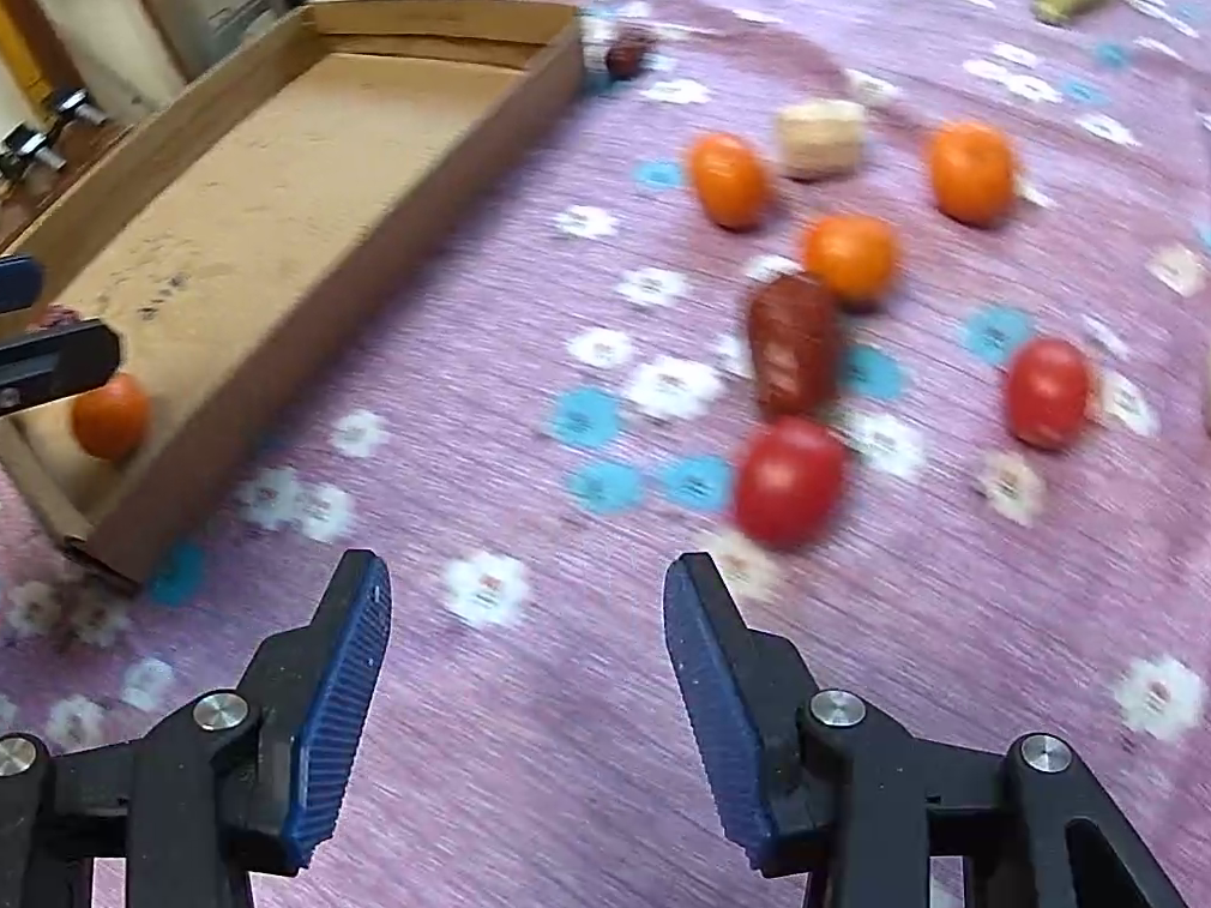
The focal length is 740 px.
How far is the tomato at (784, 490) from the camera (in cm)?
17.8
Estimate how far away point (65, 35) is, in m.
1.612
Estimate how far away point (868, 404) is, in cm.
19.7
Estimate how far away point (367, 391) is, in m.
0.247
